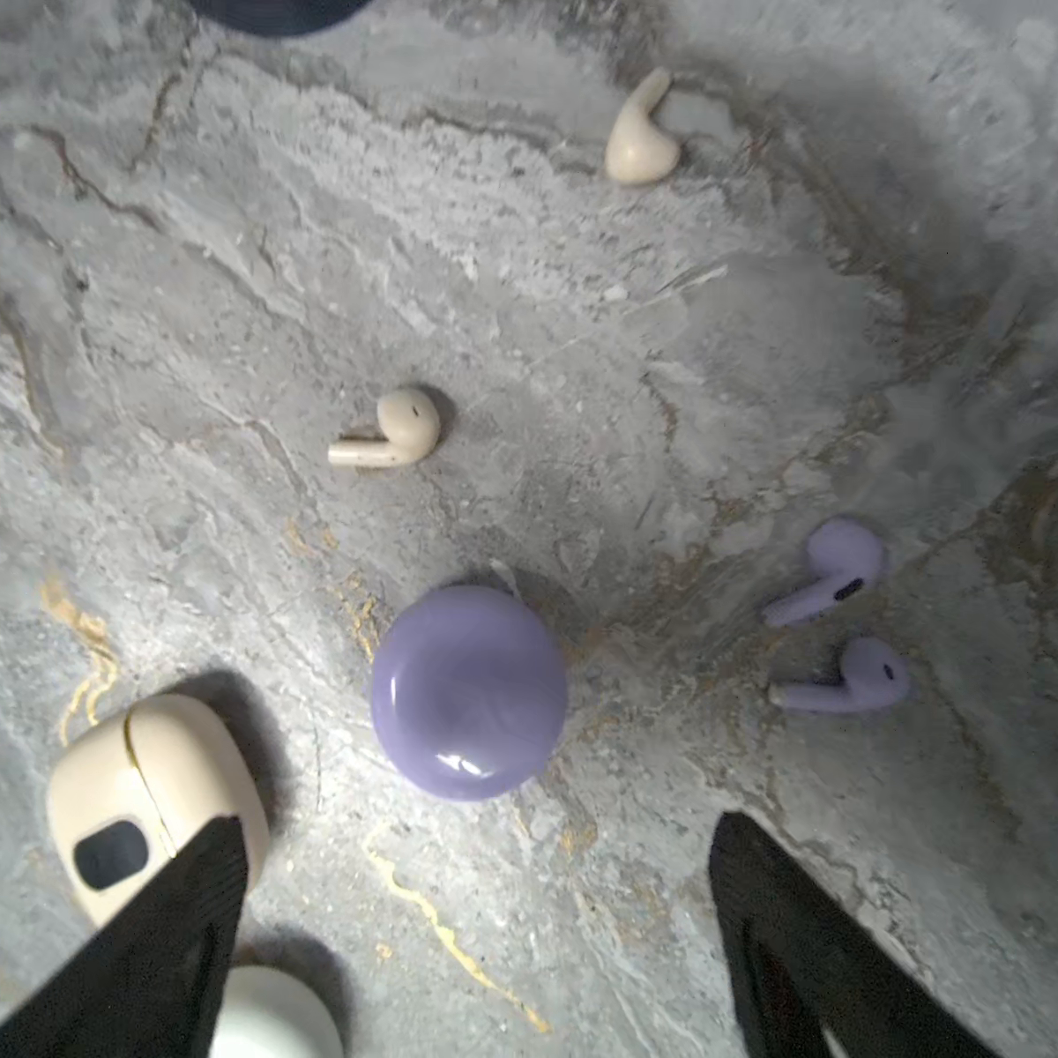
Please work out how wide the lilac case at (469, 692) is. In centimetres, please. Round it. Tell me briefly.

I'd estimate 5 centimetres.

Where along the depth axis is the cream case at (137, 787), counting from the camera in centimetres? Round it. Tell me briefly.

The camera is 14 centimetres from the cream case at (137, 787).

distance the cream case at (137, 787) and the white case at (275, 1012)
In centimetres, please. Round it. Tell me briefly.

6 centimetres

